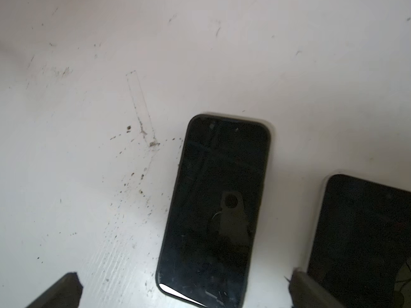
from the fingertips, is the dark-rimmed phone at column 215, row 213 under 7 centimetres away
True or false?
false
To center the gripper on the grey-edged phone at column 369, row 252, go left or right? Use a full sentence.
With the gripper as reference, the grey-edged phone at column 369, row 252 sits to the right.
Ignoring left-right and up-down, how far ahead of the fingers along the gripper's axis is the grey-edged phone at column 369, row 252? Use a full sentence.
The approach depth from the fingertips to the grey-edged phone at column 369, row 252 is about 0.05 metres.
